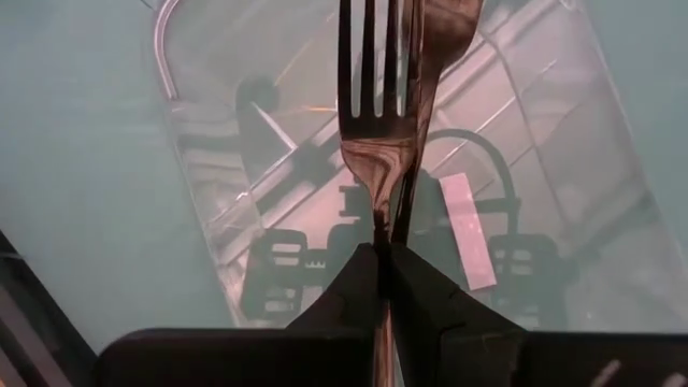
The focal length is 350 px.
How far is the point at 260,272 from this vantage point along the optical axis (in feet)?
0.387

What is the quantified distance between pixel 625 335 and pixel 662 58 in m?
0.119

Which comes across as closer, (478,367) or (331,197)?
(478,367)

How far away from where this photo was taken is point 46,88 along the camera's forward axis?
12.7cm

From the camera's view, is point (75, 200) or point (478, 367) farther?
point (75, 200)

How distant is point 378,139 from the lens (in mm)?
103

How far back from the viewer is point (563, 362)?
0.116ft

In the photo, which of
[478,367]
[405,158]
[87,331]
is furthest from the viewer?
[87,331]

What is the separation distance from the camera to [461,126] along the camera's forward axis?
0.115 m

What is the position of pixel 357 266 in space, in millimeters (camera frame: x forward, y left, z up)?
(87, -3, -17)

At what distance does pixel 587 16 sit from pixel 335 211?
0.104 meters

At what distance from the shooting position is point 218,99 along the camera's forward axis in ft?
0.396

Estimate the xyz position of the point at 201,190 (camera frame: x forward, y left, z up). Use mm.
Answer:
(121, 51, 2)

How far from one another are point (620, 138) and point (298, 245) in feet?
0.362

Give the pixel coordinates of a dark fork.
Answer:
(370, 97)

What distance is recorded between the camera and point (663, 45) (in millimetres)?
110

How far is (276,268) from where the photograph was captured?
11.8 cm

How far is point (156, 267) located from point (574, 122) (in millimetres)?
149
